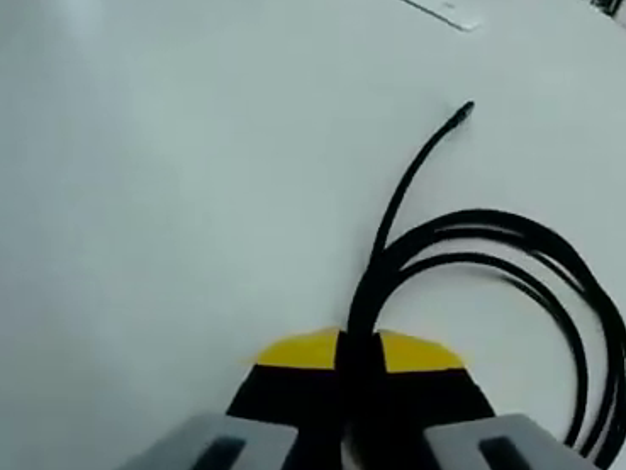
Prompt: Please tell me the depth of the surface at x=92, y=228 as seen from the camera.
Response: Roughly 14.7 centimetres from the viewpoint.

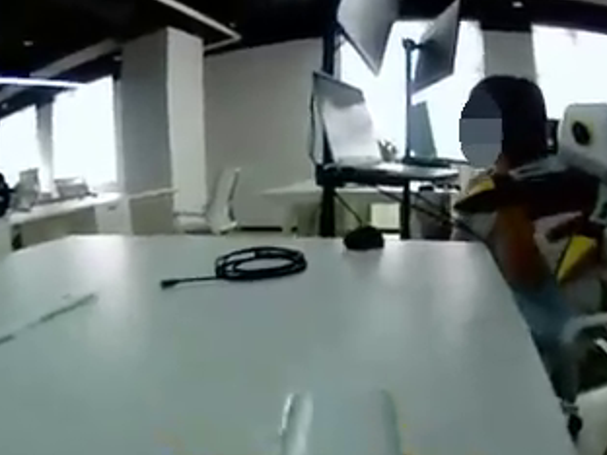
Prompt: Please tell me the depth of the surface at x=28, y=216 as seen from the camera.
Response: Roughly 244.4 centimetres from the viewpoint.

